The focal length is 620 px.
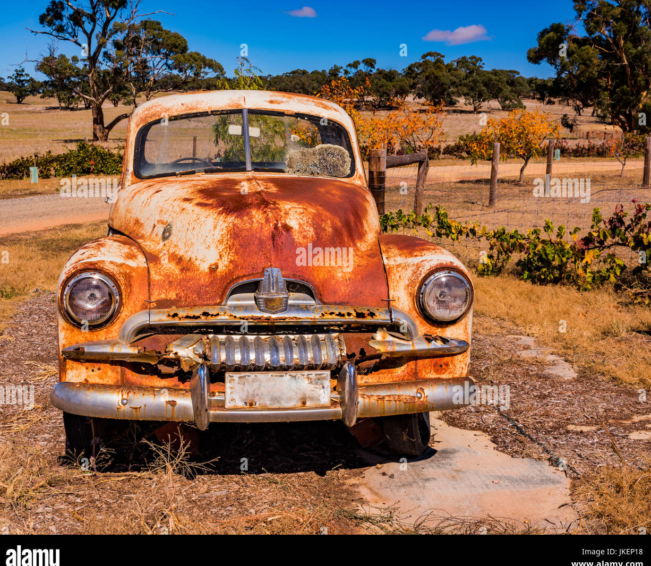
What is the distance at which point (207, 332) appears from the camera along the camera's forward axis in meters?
2.87

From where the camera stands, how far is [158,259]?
10.3 ft

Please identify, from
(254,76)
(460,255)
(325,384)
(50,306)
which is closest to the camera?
(325,384)

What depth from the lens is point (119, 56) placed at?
35312 mm

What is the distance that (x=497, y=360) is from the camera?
201 inches

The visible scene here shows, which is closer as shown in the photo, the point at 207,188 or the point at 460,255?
the point at 207,188

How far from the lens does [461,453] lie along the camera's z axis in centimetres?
359

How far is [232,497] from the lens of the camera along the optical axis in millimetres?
3033

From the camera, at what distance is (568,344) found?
536cm

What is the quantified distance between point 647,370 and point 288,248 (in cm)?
312

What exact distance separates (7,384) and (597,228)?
20.1ft

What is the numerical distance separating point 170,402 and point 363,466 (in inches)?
50.4

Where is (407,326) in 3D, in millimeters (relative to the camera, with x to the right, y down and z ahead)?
(388, 206, 2929)

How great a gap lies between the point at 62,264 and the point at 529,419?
6.64 m

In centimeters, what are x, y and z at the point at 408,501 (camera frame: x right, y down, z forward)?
(41, 108, 303)

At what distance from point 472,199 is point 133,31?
88.7ft

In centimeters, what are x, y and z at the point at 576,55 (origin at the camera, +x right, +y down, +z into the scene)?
(1251, -1134, 3071)

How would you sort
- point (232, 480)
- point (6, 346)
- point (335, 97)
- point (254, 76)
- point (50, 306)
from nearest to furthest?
point (232, 480) → point (6, 346) → point (50, 306) → point (254, 76) → point (335, 97)

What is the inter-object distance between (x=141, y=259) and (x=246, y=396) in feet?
3.11

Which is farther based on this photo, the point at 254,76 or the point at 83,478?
the point at 254,76

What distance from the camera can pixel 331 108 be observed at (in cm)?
468

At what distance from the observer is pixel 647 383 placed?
14.8ft

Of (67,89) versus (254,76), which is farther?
(67,89)
